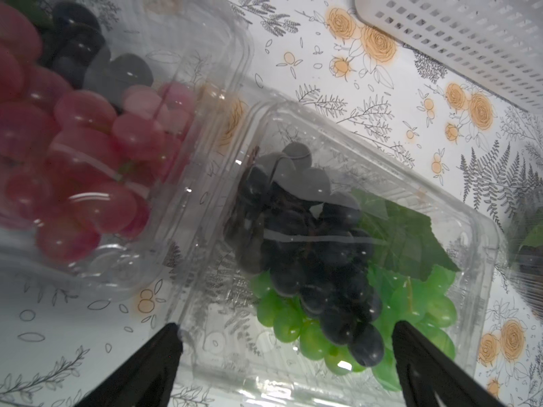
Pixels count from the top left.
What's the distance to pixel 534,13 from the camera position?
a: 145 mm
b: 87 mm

a

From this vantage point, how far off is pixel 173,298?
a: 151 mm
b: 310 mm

a

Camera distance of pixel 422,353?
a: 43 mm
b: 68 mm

b

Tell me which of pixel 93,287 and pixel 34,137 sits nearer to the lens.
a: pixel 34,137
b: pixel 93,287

a

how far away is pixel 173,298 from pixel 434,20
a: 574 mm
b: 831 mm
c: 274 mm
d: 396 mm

c

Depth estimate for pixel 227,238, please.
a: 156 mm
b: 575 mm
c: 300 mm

a

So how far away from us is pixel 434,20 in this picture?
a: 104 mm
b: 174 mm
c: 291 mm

b

